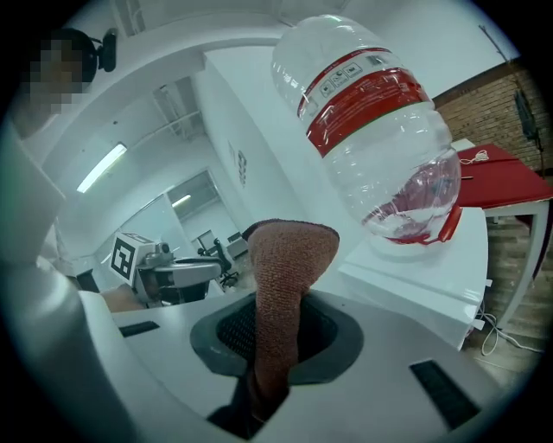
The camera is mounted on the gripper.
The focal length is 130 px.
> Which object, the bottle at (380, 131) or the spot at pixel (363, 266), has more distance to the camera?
The spot at pixel (363, 266).
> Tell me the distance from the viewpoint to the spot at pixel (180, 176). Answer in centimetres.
Approx. 202.5 centimeters.
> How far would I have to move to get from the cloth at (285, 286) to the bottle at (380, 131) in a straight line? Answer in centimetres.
Approx. 19.4 centimeters.
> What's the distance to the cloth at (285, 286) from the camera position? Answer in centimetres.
Approx. 7.8 centimeters.
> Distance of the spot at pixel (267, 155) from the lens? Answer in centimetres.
Approx. 51.4 centimeters.
